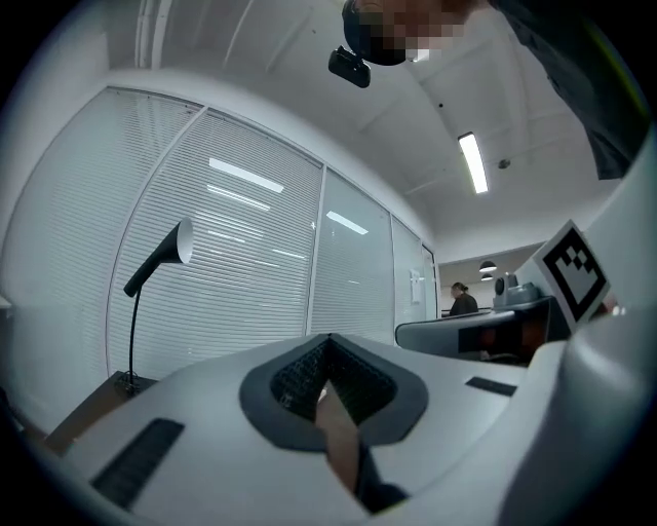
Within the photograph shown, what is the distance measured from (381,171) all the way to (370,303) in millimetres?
1835

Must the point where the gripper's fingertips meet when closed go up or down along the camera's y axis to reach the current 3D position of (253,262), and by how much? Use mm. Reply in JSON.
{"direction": "up", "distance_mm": 50}

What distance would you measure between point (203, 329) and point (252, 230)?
551 millimetres

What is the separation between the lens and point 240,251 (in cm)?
73.5

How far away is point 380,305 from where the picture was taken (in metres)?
1.375

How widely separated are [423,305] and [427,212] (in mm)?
2299

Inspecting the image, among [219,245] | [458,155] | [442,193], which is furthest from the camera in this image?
[442,193]

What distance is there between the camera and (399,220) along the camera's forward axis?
1.964 m

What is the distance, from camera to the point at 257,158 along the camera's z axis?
85.7cm

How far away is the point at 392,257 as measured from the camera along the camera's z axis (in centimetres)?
167.0

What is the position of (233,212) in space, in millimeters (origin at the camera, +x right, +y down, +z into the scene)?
(-508, -267, 735)

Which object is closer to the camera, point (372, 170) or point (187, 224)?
point (187, 224)

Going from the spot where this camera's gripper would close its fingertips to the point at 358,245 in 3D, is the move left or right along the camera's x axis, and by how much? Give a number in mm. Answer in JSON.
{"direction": "right", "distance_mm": 254}

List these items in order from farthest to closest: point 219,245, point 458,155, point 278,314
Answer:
point 458,155 > point 278,314 > point 219,245

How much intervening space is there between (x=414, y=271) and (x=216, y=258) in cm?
223.6

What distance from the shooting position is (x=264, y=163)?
2.908 feet

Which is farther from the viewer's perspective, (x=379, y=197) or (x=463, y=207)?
(x=463, y=207)

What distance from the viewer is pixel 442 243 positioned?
121.12 inches

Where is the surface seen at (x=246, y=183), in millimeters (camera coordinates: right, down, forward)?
(-482, -466, 799)

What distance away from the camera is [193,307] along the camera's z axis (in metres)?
0.554

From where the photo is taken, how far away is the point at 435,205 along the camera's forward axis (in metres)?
3.173

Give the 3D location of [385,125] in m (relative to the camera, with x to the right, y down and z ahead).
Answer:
(0.843, -2.015, 1.780)

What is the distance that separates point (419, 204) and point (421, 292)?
1.853 m

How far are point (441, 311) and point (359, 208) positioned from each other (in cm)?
317.4

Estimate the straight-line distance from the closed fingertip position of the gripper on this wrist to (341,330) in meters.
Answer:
1.027

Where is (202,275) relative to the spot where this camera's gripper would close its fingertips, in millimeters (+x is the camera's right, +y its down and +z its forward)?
(-591, 11, 494)

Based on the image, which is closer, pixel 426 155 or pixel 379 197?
pixel 379 197
